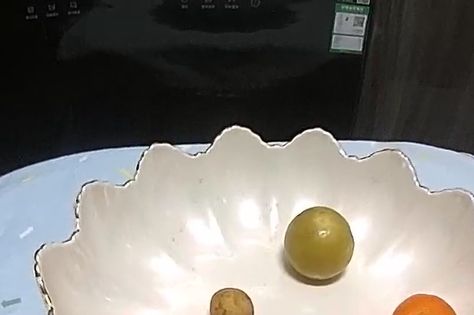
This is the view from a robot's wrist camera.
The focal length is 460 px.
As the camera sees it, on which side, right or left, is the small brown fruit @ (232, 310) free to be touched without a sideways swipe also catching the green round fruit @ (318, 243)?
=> Left.
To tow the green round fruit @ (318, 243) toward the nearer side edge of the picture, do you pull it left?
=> No.
